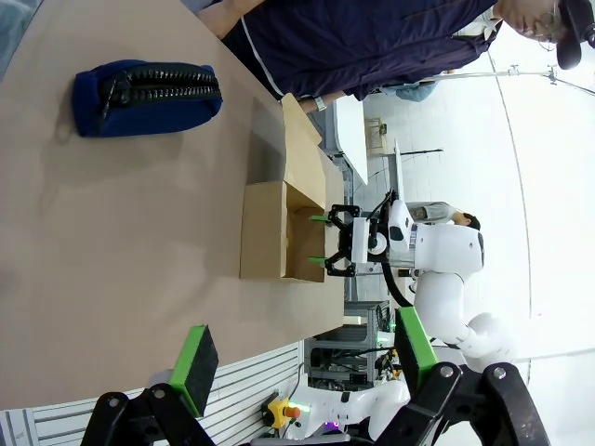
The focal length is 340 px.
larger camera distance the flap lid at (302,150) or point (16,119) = The flap lid at (302,150).
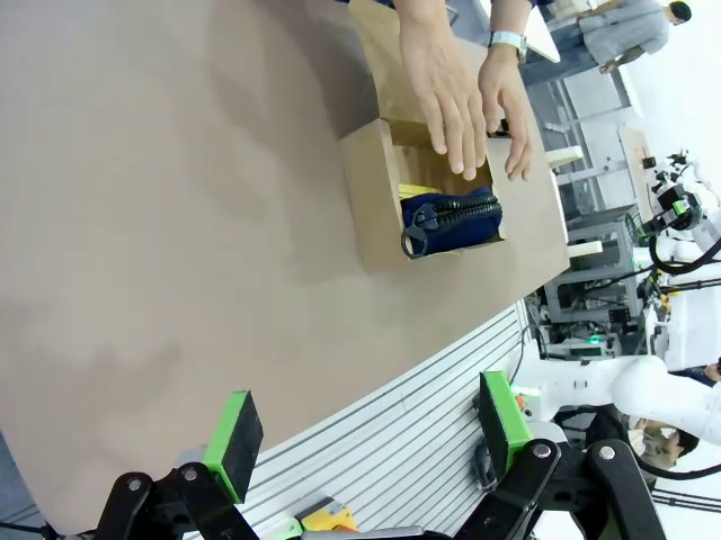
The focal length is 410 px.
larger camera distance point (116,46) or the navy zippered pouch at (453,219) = The navy zippered pouch at (453,219).
